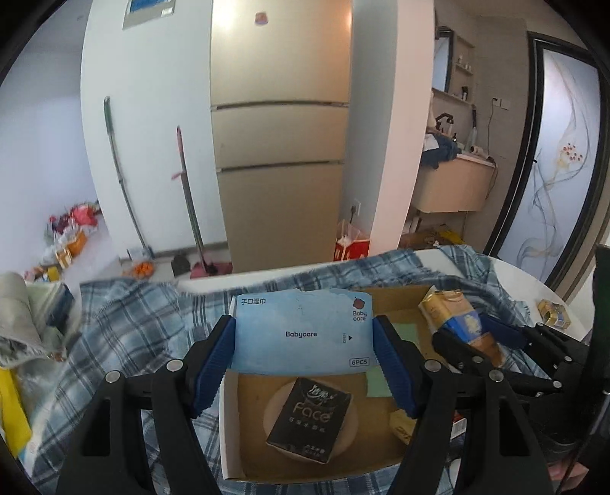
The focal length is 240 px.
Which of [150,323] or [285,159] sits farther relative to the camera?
[285,159]

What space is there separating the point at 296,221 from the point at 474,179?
49.26 inches

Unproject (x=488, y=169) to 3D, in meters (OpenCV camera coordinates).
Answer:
(1.291, -0.618, 1.183)

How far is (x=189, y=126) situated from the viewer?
3.434ft

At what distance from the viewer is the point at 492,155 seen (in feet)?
4.172

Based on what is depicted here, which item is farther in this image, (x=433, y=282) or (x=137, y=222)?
(x=137, y=222)

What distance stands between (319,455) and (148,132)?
4.968 ft

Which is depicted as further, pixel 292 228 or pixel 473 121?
pixel 473 121

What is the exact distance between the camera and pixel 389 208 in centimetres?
122.8

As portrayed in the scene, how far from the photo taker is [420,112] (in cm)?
90.0

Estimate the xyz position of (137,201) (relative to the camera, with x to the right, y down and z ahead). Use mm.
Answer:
(-1075, -359, 1194)

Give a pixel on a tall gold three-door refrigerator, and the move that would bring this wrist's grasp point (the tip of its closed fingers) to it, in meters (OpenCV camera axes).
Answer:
(280, 133), offset (-0.089, -0.492, 0.651)

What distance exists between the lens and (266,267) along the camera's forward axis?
1154 millimetres

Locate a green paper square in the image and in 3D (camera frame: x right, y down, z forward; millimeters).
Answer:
(378, 379), at (73, 122, 202)

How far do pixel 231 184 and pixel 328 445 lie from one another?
889 millimetres

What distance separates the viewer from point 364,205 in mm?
1313

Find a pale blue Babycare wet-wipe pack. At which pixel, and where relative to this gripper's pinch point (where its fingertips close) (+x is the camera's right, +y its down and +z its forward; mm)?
[301, 333], offset (-1, 2, -21)

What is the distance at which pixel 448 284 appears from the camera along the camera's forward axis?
0.964 feet

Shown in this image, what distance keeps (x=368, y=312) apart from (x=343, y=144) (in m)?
0.901

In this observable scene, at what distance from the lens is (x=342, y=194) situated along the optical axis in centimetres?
155.6
